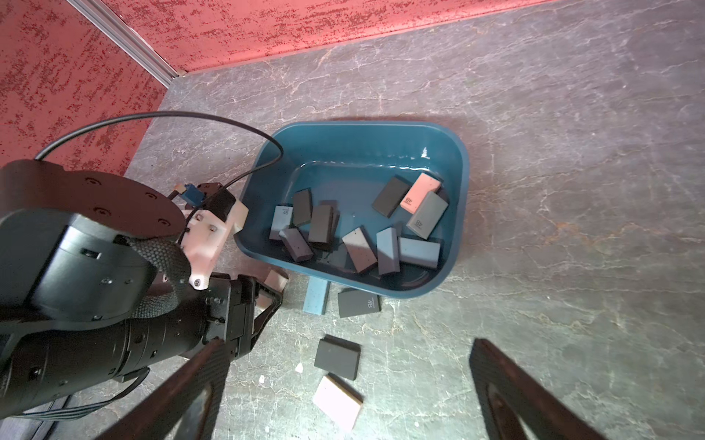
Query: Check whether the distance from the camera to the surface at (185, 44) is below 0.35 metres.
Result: No
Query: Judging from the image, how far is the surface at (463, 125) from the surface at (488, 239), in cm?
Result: I'd say 13.8 centimetres.
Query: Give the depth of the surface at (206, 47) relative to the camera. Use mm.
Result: Around 554 millimetres.
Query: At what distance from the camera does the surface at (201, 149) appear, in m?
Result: Roughly 0.469 metres from the viewpoint.
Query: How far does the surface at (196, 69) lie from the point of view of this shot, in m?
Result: That's 0.617 metres.
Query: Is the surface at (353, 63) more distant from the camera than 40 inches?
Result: No
